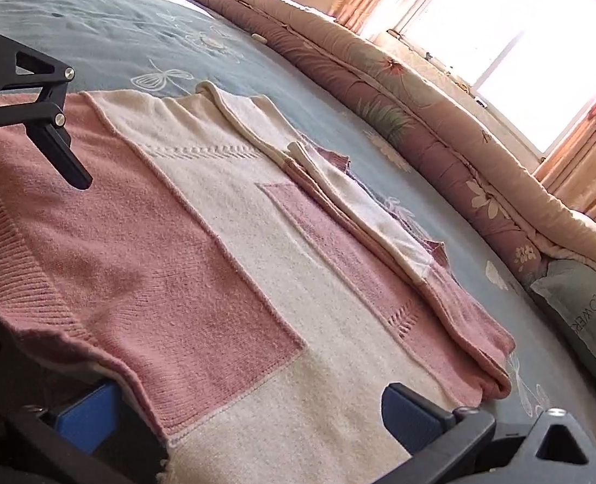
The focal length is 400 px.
Does the photo show a grey-green pillow? (Y/N) Y
i need the depth for the sweater at (246, 266)
Reply in plain English. From where the picture was taken, the sweater at (246, 266) is about 27.0 cm away.
what is distance of the surface at (136, 381) to the camera
Reply in plain English. The camera is separated from the surface at (136, 381) by 12.4 cm.
Measure the straight-line distance from the surface at (441, 73) to the surface at (406, 419). Reply in plain English. As the crow flies, the surface at (441, 73) to the surface at (406, 419) is 280.8 cm.
At which pixel can you see a rolled floral quilt, and how far away, in cm? (420, 135), 106.8 cm
